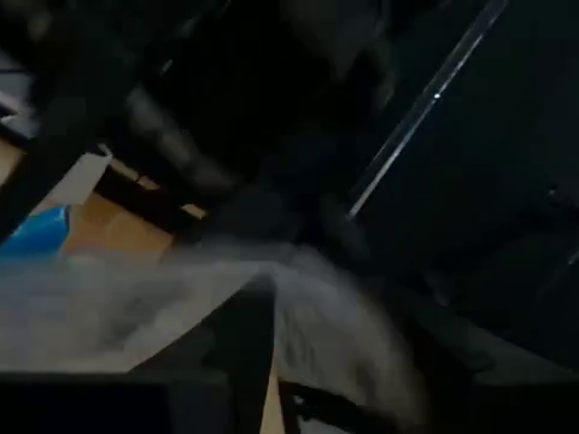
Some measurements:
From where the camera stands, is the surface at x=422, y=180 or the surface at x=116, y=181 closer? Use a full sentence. Of the two, the surface at x=422, y=180 and the surface at x=116, y=181, the one nearest the camera is the surface at x=116, y=181.
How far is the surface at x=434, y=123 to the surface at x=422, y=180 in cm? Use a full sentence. The surface at x=434, y=123 and the surface at x=422, y=180 sit about 17.6 cm from each other.
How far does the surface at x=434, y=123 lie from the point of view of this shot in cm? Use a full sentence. The range from the camera to the surface at x=434, y=123 is 120.1 cm.
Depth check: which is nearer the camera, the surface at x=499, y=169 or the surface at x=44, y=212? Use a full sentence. Between the surface at x=499, y=169 and the surface at x=44, y=212, the lens is nearest to the surface at x=44, y=212.
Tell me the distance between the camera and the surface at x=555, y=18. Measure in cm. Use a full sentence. The surface at x=555, y=18 has a depth from the camera of 116.9 cm.
